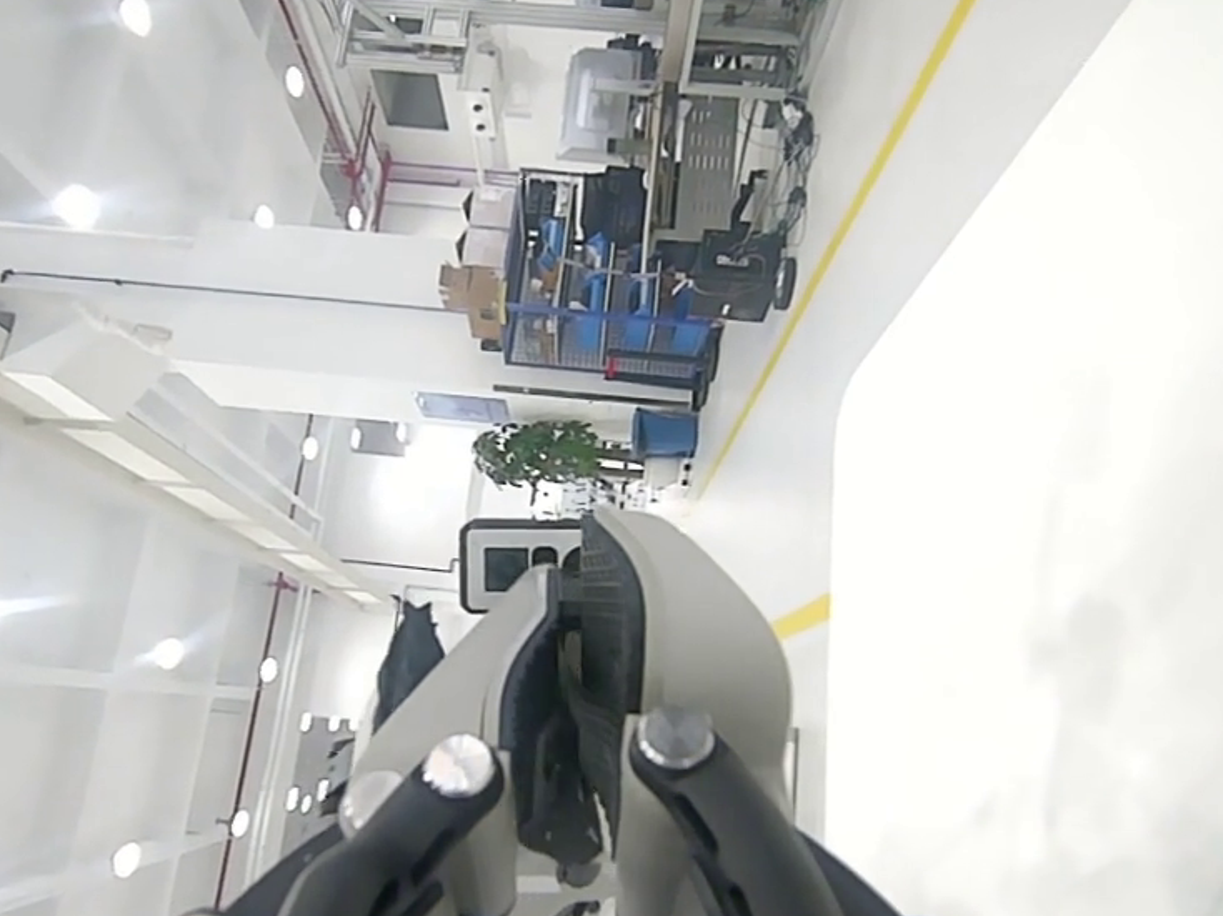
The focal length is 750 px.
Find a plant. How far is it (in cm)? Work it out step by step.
Pixel: (519, 455)
Opposite edges: (477, 464), (604, 455)
Size in the image = sqrt((604 - 477)^2 + (464 - 455)^2) = 127 px
Physical size ≈ 107.2 cm
Distance from the camera = focal length * physical size / size in the image = 750 * 107.2 / 127 = 633.1 cm
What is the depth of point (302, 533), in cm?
716.5
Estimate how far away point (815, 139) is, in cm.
337.7
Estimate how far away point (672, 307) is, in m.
4.805
